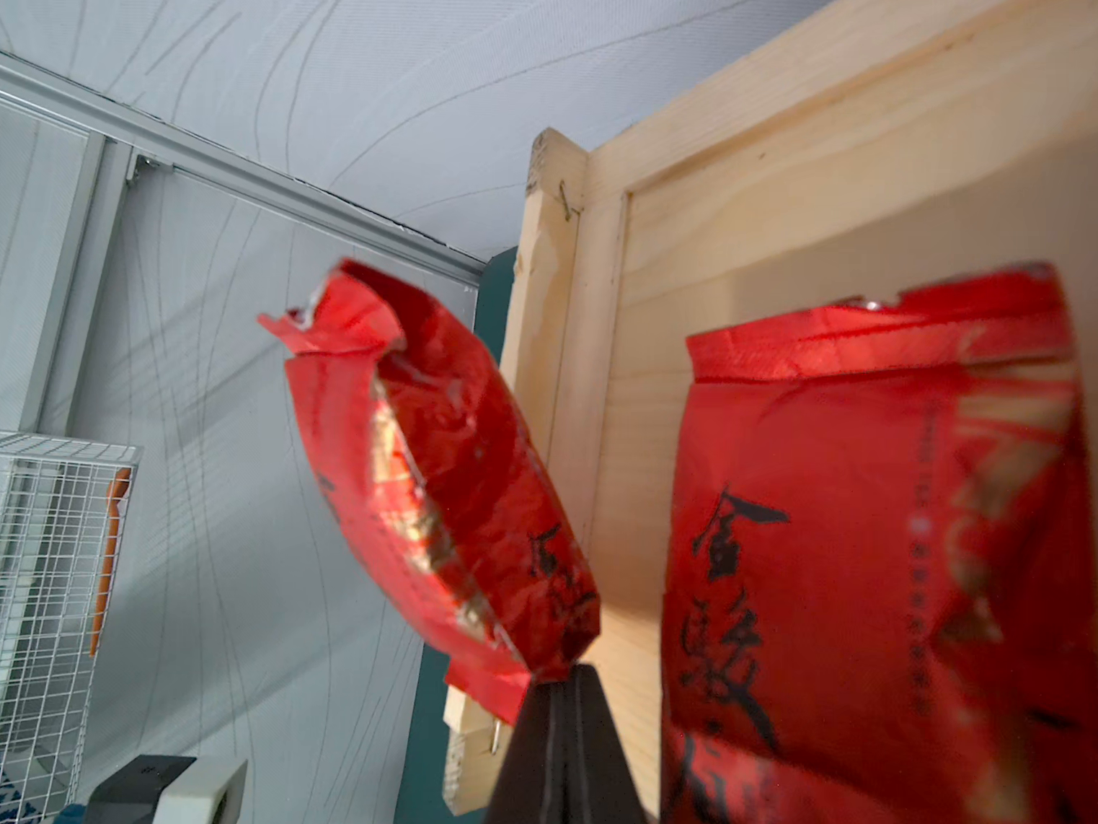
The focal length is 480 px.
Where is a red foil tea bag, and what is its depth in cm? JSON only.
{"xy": [430, 473], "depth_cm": 7.1}
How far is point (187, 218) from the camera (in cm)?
50.7
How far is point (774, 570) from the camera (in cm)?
7.1
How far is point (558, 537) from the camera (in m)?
0.085
